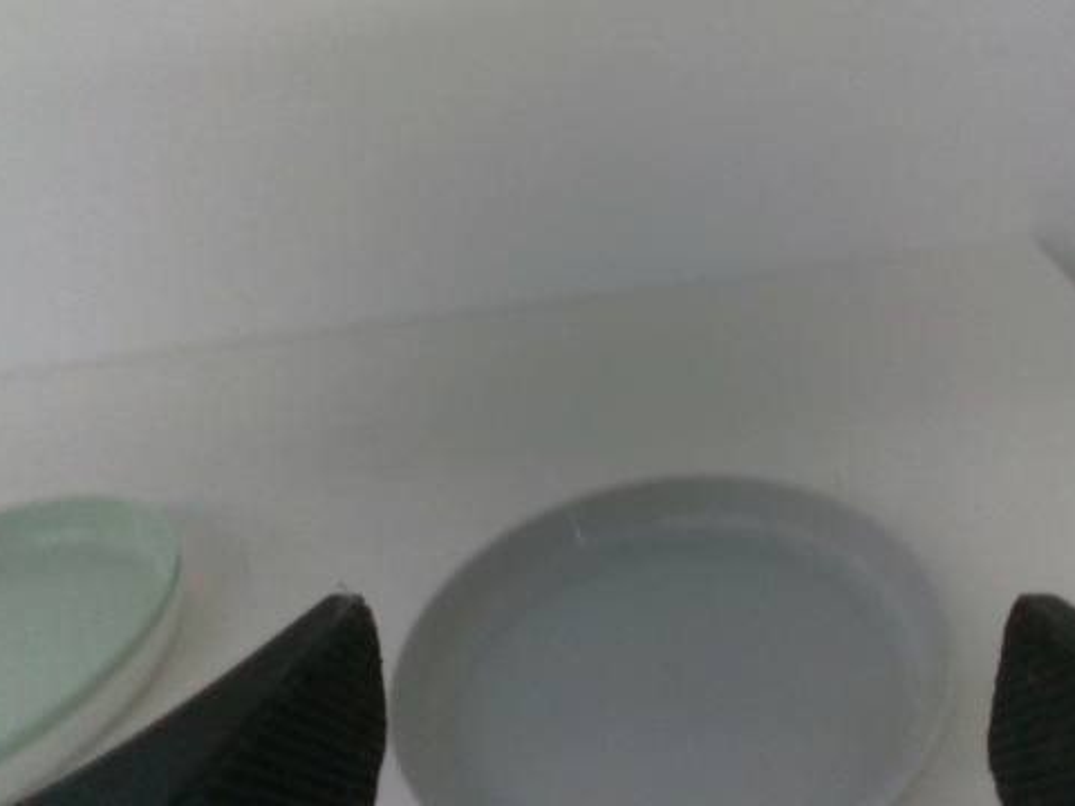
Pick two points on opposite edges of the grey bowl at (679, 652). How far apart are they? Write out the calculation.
Real size ≈ 18.3 cm
Opposite edges: (408, 641), (950, 641)
Apparent size = 950 − 408 = 542 px
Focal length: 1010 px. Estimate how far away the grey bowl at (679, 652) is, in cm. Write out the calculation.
Distance = focal length × real size / apparent size = 1010 × 18.3 / 542 = 34.1 cm
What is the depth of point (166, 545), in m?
0.428
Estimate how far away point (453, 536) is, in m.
0.436
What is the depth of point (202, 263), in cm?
63.0
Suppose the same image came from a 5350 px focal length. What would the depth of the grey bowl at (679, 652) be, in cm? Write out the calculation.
Distance = focal length × real size / apparent size = 5350 × 18.3 / 542 = 180.6 cm
